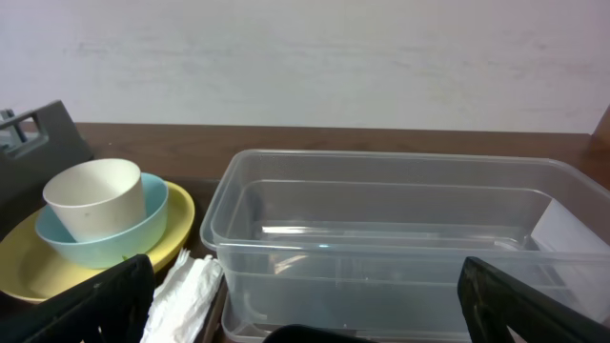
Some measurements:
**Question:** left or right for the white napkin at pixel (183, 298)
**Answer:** left

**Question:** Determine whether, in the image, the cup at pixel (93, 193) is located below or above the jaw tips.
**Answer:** above

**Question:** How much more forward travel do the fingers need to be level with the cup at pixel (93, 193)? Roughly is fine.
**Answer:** roughly 21 centimeters

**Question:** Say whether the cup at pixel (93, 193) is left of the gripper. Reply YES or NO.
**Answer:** YES

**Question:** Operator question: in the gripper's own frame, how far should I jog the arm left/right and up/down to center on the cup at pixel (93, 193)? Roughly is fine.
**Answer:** left: 22 centimeters / down: 8 centimeters

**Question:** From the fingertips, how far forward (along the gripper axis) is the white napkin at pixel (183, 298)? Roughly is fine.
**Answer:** roughly 11 centimeters

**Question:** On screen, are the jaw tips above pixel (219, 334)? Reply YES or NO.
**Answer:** YES

